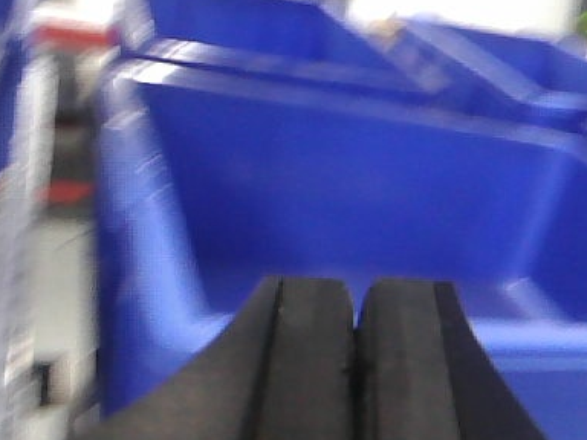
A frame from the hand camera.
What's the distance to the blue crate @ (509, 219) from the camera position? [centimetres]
Maybe 76.1 cm.
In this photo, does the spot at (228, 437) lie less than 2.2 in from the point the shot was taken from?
No.
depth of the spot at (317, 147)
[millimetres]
Approximately 683 mm.
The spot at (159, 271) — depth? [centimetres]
It's 35.2 cm away.
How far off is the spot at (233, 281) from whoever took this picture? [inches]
26.3 in, roughly.
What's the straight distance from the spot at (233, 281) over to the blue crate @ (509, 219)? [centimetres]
29.3 cm
